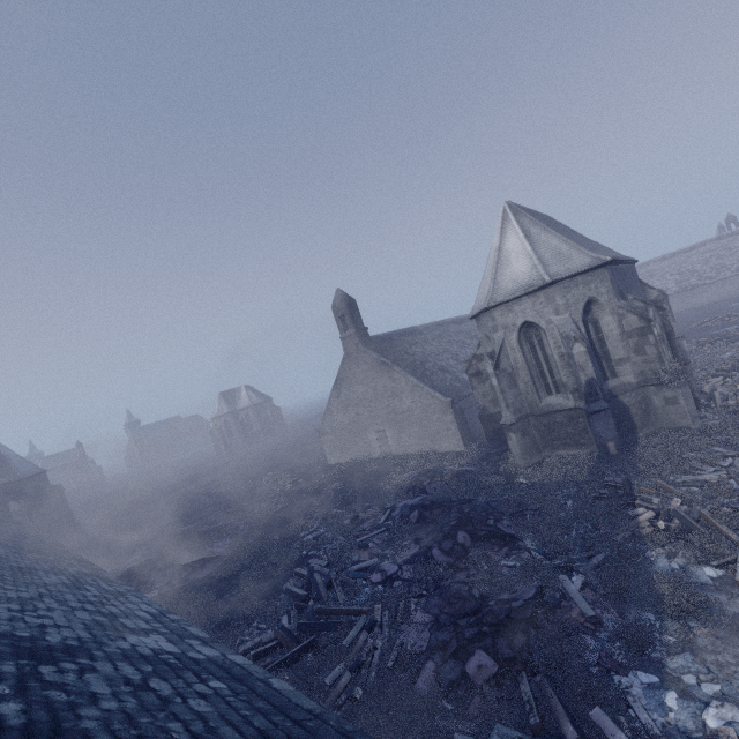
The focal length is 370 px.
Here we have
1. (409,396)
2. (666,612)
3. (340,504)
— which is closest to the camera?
(666,612)

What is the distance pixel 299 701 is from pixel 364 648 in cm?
472

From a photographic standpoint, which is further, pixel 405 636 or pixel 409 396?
pixel 409 396

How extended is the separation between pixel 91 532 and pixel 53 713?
45.5m

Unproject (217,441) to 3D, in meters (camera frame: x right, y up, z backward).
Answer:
(-30.87, -14.67, -75.12)

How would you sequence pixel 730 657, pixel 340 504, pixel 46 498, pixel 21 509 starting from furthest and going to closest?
pixel 46 498 → pixel 21 509 → pixel 340 504 → pixel 730 657

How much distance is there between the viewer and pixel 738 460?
11.5 metres

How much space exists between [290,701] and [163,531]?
95.3 ft

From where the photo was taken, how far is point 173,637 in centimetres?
611

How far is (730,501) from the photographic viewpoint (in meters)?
9.84

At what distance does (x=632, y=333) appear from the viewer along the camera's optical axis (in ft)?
50.3

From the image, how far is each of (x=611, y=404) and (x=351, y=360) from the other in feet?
56.8

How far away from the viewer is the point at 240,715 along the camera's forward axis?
145 inches

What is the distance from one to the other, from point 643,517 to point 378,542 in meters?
8.74

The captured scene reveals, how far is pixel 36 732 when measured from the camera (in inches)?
99.7

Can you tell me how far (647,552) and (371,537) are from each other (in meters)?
9.19

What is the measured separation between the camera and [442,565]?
1118 centimetres

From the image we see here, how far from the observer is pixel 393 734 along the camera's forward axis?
6.68 m

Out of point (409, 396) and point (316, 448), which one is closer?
point (409, 396)

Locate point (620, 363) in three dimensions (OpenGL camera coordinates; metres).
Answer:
(10.64, 0.27, -15.66)

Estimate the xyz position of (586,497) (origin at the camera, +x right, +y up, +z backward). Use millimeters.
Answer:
(7196, -4241, -12281)

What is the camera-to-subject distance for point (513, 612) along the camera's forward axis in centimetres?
786

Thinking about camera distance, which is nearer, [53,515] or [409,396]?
[409,396]
